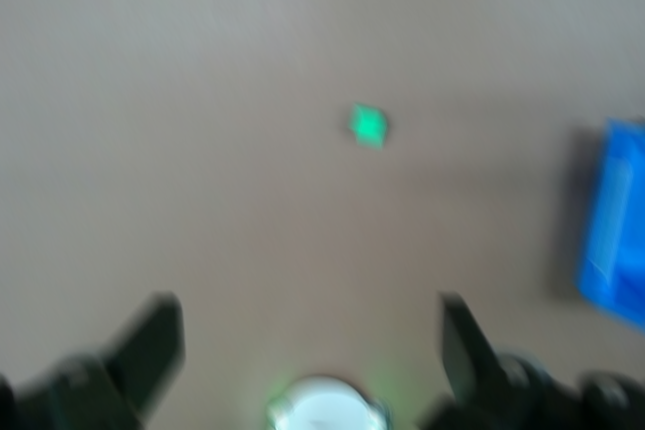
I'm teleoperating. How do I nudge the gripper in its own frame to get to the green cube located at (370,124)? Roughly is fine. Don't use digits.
Five centimetres to the right, seven centimetres up, forty-two centimetres forward.
